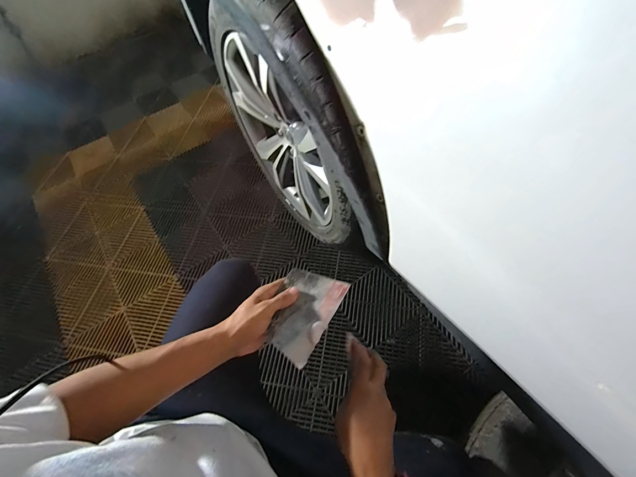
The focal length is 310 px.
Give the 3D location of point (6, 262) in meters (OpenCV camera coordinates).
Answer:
(-1.224, 0.094, 1.233)

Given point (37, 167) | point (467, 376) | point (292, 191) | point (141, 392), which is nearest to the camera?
point (141, 392)

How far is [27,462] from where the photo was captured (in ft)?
0.772

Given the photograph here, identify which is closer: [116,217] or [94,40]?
[116,217]

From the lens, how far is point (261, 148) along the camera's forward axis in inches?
43.56

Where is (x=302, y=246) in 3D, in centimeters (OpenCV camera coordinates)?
(-5.7, 2.9, 114.2)

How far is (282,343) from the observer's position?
467mm

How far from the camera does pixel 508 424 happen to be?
60.8 cm

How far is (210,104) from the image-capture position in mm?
1644

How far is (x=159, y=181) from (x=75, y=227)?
1.195 feet

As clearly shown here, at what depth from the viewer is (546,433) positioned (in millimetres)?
581

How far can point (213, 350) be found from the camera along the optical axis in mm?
442

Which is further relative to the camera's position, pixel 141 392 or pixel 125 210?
pixel 125 210

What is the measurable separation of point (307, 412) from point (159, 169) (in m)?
1.179

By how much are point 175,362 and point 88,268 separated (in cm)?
98.7

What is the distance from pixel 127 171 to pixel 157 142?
0.211m

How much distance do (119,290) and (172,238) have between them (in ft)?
0.830

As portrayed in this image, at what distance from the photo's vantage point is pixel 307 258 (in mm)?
1115

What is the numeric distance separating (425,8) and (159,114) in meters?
1.689

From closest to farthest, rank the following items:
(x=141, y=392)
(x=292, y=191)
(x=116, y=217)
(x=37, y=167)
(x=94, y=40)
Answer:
(x=141, y=392) → (x=292, y=191) → (x=116, y=217) → (x=37, y=167) → (x=94, y=40)

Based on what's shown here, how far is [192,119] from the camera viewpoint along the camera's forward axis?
1.615m

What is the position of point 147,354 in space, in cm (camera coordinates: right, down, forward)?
(-23.0, 15.6, 42.3)

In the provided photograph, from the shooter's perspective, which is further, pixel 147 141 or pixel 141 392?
pixel 147 141
